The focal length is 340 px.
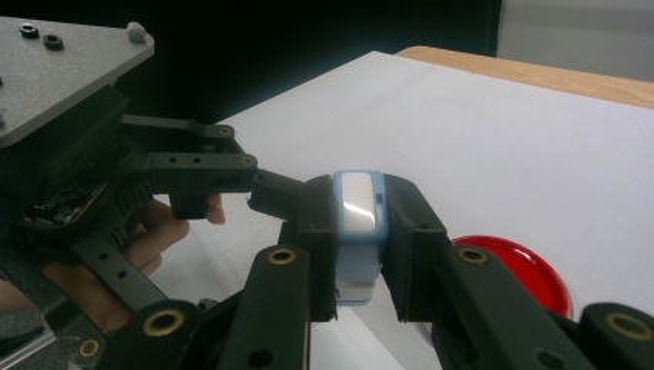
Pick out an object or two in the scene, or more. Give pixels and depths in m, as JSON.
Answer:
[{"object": "small white stamp block", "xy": [358, 232], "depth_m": 0.088}]

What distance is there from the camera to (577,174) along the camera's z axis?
261 millimetres

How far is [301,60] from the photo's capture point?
71.9cm

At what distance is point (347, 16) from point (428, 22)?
0.33 m

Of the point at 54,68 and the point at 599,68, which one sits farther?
the point at 599,68

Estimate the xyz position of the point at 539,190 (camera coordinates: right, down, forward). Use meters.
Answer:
(0.164, 0.005, 0.256)

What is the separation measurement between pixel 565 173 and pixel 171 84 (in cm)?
56.4

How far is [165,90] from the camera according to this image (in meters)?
0.56

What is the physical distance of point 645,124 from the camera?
289 mm

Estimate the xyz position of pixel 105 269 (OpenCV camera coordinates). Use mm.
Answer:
(-76, 29, 115)

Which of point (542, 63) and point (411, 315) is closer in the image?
point (411, 315)

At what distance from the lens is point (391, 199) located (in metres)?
0.09

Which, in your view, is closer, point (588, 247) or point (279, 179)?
point (279, 179)

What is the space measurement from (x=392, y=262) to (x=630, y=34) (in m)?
1.68

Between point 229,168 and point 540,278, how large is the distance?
0.18m

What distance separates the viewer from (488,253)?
7.2 centimetres

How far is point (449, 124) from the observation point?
353 millimetres

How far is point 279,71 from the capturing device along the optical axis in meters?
0.69
